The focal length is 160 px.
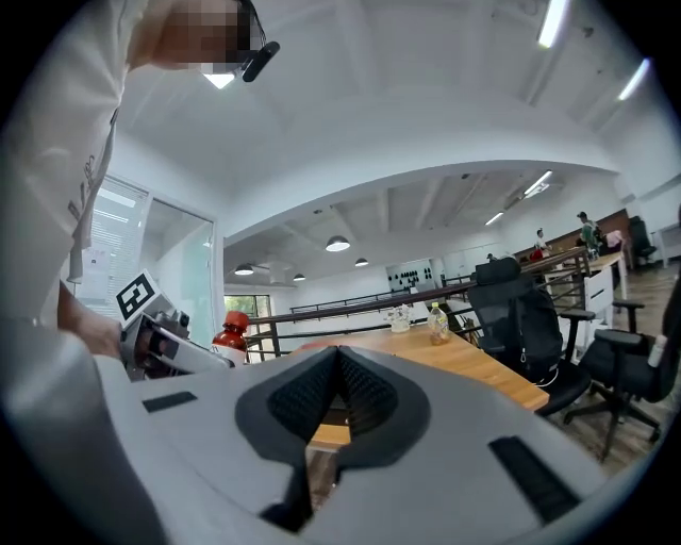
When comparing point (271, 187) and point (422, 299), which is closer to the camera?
point (422, 299)

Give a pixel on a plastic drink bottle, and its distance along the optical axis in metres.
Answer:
(436, 321), 0.691 metres

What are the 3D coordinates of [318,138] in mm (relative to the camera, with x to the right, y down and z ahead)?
(-316, -1799, 1829)

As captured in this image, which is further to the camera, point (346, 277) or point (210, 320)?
point (346, 277)

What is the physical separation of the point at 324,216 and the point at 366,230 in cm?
211.6

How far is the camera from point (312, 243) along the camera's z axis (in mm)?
5865

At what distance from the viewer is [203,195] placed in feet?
5.552

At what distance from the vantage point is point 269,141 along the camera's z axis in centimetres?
200.3

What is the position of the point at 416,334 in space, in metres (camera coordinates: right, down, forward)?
(0.470, 0.407, 0.917)

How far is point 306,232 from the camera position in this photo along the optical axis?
5223 millimetres

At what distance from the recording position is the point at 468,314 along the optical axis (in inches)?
169.94

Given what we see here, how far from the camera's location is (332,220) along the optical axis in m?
4.799

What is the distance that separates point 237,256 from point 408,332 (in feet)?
18.863

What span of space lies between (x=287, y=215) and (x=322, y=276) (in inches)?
201.53

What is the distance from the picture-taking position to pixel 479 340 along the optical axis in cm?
70.8

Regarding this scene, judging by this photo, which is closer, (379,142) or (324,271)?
(379,142)

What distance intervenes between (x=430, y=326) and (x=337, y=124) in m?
2.576

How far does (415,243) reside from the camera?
6280 millimetres
